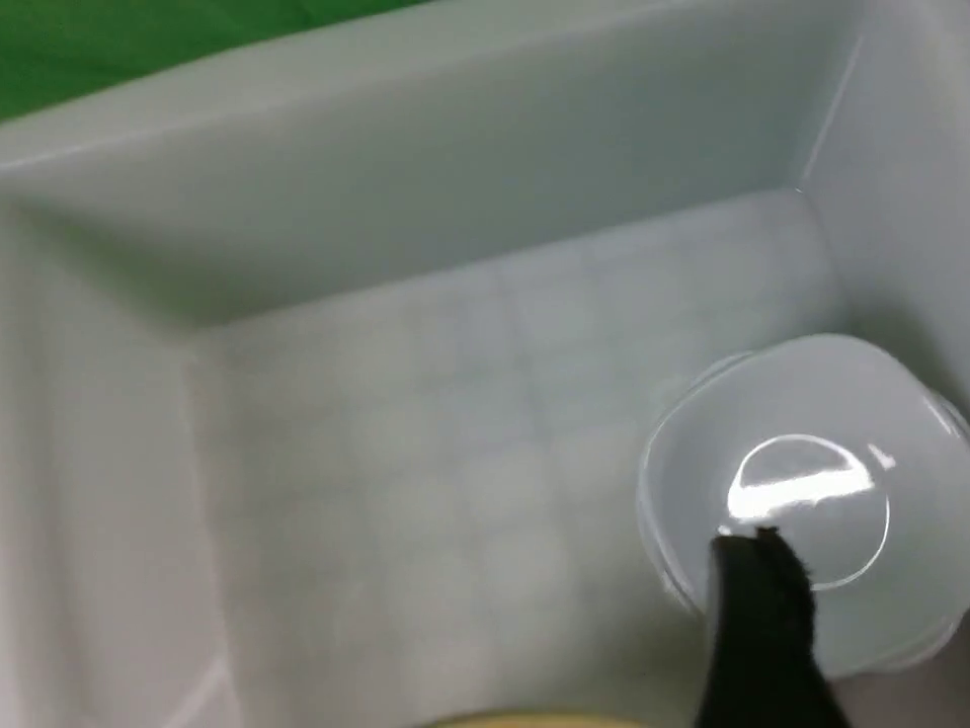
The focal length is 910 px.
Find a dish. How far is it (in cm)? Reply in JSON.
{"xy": [871, 415], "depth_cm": 35.3}
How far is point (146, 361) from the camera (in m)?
0.45
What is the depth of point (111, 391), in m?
0.41
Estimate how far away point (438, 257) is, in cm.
46.2
